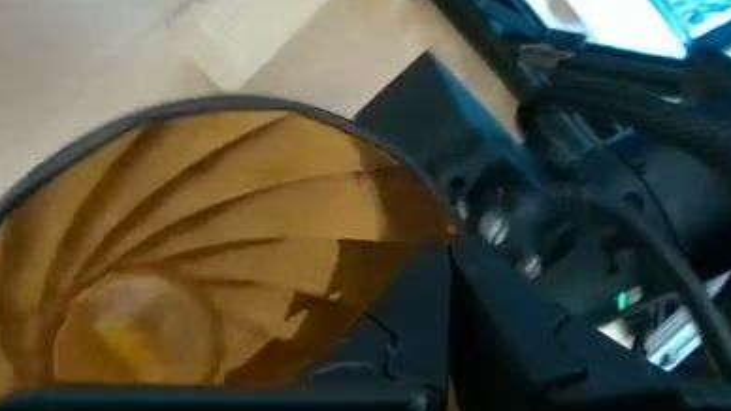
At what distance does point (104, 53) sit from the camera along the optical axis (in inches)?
10.29

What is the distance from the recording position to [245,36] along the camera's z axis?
12.29 inches

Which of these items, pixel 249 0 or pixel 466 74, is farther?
pixel 466 74

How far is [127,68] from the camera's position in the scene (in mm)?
266

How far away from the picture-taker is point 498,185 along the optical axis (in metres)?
0.149

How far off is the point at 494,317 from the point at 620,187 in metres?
0.130

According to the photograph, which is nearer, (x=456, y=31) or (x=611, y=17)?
(x=456, y=31)

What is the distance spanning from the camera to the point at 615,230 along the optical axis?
0.180 metres

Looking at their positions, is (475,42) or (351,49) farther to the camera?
(475,42)

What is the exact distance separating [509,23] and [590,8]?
8.34 inches

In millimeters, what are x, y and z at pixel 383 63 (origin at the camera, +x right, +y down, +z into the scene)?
(11, -88, 372)

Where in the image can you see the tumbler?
(179, 261)

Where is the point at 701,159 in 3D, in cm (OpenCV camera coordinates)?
(10.3, -1.4, 18.2)

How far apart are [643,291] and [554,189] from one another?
4.1 cm

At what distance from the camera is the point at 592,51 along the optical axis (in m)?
0.401

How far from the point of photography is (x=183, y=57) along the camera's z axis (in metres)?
0.286

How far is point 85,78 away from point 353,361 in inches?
9.12

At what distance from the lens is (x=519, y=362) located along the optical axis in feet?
0.210
